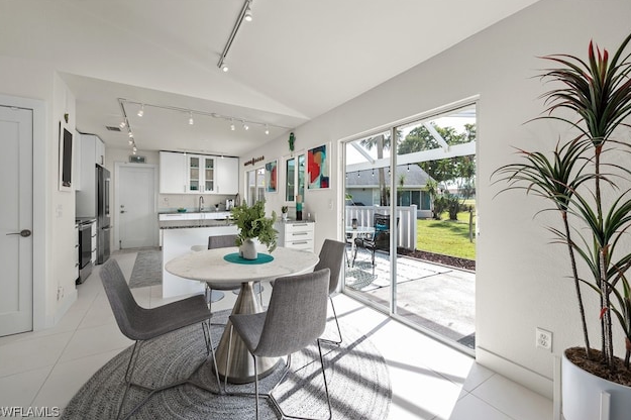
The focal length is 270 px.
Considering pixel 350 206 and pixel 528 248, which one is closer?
pixel 528 248

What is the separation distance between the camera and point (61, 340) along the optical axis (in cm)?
229

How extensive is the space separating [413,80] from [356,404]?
2.64 meters

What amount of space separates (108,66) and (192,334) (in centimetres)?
274

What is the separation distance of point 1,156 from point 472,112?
4111 millimetres

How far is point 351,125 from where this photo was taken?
11.0 ft

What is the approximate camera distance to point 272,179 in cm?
547

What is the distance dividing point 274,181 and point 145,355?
375cm

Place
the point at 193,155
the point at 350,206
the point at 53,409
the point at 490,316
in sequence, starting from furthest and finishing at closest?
1. the point at 193,155
2. the point at 350,206
3. the point at 490,316
4. the point at 53,409

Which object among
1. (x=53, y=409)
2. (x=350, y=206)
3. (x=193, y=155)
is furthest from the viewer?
(x=193, y=155)

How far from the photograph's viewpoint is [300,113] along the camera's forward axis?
387 centimetres

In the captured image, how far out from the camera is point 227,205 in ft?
24.2

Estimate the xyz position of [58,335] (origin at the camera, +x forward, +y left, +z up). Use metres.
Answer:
(2.37, 2.29, -1.11)

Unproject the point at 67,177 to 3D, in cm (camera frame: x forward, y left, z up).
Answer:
(289, 269, 36)

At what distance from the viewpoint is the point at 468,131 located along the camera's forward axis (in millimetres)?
2331

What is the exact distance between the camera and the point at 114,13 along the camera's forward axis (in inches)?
97.1

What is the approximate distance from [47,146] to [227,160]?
15.8 ft

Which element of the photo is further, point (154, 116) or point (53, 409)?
point (154, 116)

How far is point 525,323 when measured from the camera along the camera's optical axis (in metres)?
1.82

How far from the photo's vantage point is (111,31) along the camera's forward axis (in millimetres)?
2612

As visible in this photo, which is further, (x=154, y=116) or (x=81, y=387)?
(x=154, y=116)

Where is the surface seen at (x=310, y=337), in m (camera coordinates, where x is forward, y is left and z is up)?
(1.42, 0.03, -0.67)

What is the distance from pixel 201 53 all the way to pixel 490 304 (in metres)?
3.57
